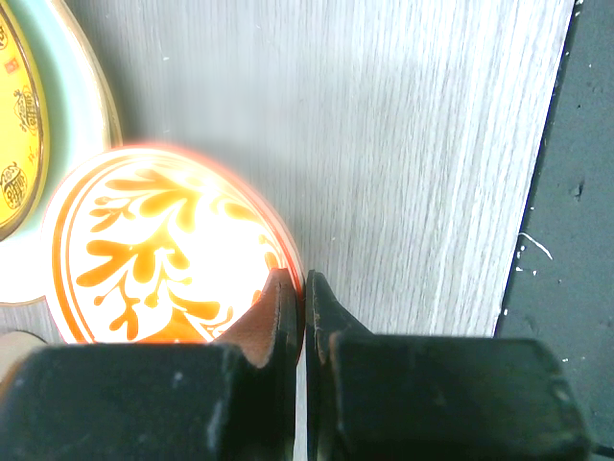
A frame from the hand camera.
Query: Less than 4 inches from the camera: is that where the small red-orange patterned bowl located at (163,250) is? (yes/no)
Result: no
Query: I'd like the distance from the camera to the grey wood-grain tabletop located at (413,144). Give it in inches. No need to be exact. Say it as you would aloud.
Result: seven inches
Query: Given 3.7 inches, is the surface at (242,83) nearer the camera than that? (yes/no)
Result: no
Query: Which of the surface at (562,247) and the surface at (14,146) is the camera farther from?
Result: the surface at (14,146)
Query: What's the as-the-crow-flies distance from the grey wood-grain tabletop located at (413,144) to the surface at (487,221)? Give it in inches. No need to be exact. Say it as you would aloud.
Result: two inches
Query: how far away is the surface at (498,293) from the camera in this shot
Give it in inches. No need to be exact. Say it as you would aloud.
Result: seven inches
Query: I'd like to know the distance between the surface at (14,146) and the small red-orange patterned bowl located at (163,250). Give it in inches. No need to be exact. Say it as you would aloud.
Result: four inches
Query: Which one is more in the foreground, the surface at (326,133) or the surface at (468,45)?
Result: the surface at (468,45)
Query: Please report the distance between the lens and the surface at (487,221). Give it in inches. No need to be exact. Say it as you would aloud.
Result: seven inches
